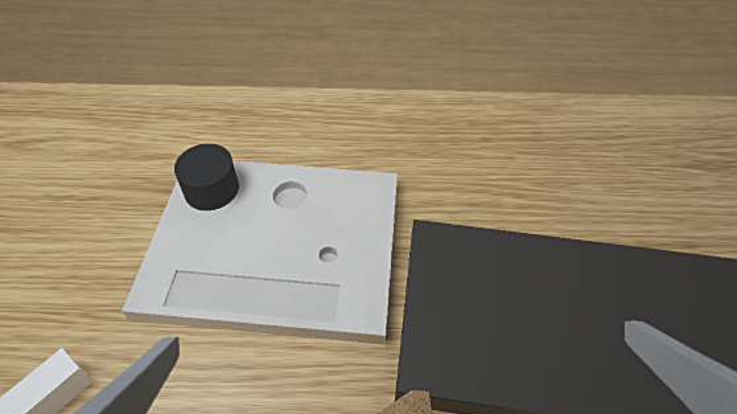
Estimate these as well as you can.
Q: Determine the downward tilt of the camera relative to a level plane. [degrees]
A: Roughly 54°
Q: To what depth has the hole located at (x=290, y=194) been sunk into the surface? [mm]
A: Roughly 9 mm
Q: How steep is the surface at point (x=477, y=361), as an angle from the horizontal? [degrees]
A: Roughly 0°
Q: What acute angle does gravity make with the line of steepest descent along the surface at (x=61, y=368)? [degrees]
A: Roughly 90°
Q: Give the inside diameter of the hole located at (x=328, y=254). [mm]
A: Roughly 13 mm
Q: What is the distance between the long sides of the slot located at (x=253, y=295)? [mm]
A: Roughly 27 mm
